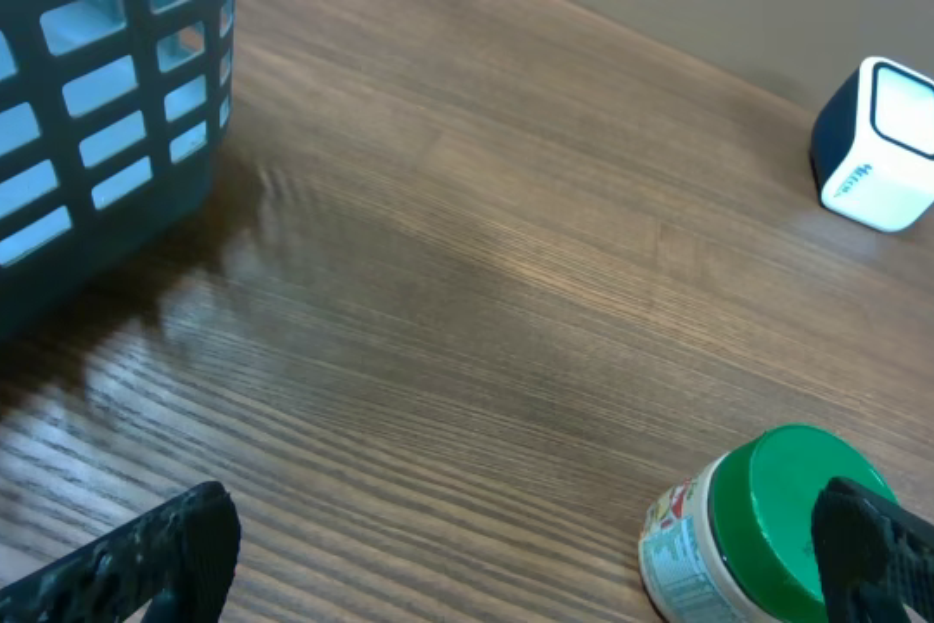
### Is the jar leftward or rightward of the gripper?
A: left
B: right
B

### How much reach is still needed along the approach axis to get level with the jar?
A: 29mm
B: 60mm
B

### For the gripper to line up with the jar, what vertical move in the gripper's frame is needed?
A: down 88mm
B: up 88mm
A

